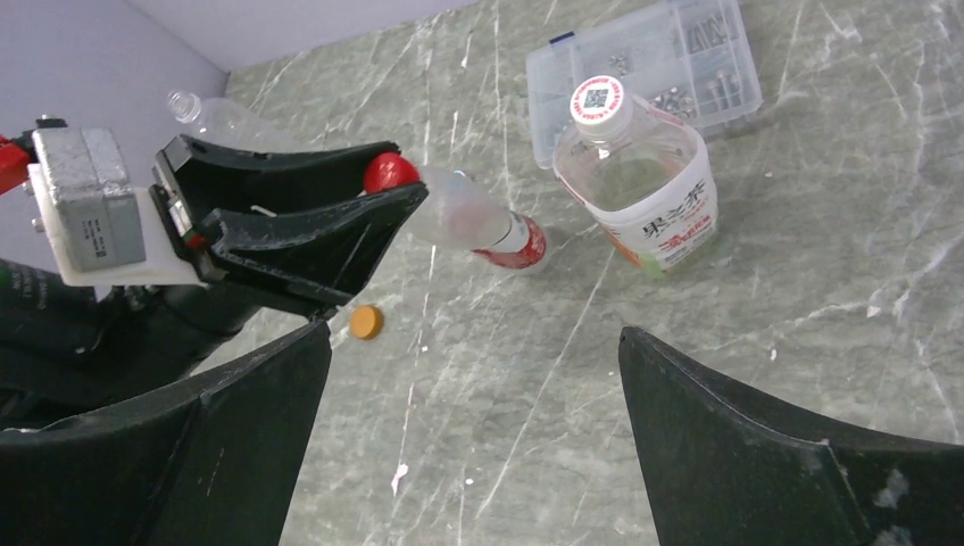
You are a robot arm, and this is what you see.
If a portrait-mode effect kept the foreground crisp and blurred the background, which of the white-labelled bottle at (631, 158) or the orange cap at (366, 323) would end up sharper?
[A] the orange cap
[B] the white-labelled bottle
Answer: [B] the white-labelled bottle
To remove the white-labelled bottle at (631, 158) from the shot by discarding one half, left or right, which half goes?
[A] right
[B] left
Answer: [A] right
In standard pixel coordinates, does the orange cap at (366, 323) have a larger x-coordinate than the white-labelled bottle at (631, 158)?
[A] yes
[B] no
Answer: [B] no
Going to the red cap at (390, 173) and then back again, does the gripper move leftward first, in the camera's view?
[A] no
[B] yes
Answer: [B] yes
